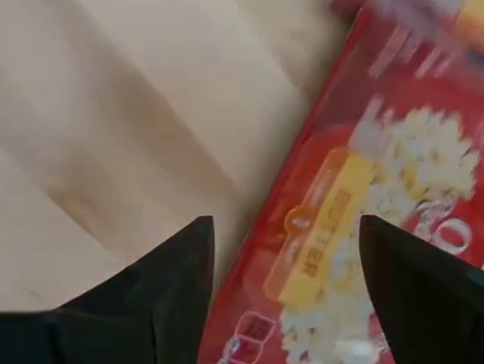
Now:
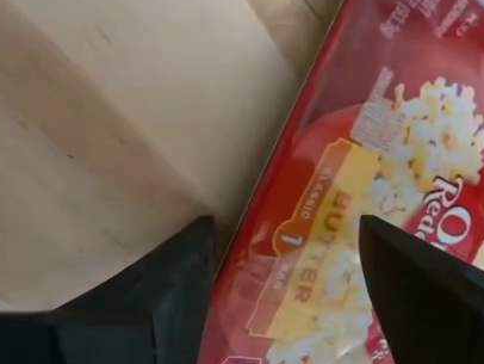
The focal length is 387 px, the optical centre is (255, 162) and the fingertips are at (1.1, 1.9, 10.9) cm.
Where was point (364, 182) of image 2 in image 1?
[362, 184]
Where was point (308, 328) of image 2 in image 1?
[315, 301]
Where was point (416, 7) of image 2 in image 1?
[396, 56]
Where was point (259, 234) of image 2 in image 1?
[274, 214]
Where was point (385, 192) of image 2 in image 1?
[381, 196]
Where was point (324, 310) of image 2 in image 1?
[329, 288]
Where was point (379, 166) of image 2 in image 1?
[374, 173]
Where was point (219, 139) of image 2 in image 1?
[252, 147]
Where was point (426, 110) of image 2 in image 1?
[413, 132]
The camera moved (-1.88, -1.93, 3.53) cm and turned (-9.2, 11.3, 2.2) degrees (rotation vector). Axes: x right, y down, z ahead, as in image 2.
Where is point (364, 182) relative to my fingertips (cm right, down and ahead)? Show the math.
Same point in image 1: (362, 184)
Lens distortion: small
Corrected for the turn = (362, 184) rotated by (9.2, -11.3, -2.2) degrees = (283, 119)
Parallax in x = 283 - 364 = -81 px
Pixels from centre = 283 - 255 = 28 px
Depth = (focal length × move right - pixels from centre × move ahead) / parallax = (387 × (-1.88) - 28 × 3.53) / (-81) = (-727.56 - 98.84) / (-81) = -826.4 / (-81) = 10.2 cm
Right of the camera = (x - centre x) × depth / focal length = (364 - 255) × 10.2 / 387 = 2.9 cm
Down from the camera = (y - centre y) × depth / focal length = (182 - 162) × 10.2 / 387 = 0.5 cm
From the fingertips = (right, down, depth) - fingertips = (2.9, 0.5, 10.2) - (1.1, 1.9, 10.9) = (1.8, -1.4, -0.7) cm
Between the fingers? maybe
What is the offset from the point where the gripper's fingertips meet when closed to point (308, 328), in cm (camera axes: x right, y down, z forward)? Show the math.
Same point in image 1: (315, 301)
Lens distortion: small
Corrected for the turn = (315, 301) rotated by (9.2, -11.3, -2.2) degrees = (241, 232)
Parallax in y = 232 - 328 = -96 px
Pixels from centre = 232 - 162 = 70 px
Depth = (focal length × move down - pixels from centre × move ahead) / parallax = (387 × (-1.93) - 70 × 3.53) / (-96) = (-746.91 - 247.1) / (-96) = -994.01 / (-96) = 10.4 cm
Right of the camera = (x - centre x) × depth / focal length = (308 - 255) × 10.4 / 387 = 1.4 cm
Down from the camera = (y - centre y) × depth / focal length = (328 - 162) × 10.4 / 387 = 4.5 cm
From the fingertips = (right, down, depth) - fingertips = (1.4, 4.5, 10.4) - (1.1, 1.9, 10.9) = (0.3, 2.6, -0.5) cm
Between the fingers? no
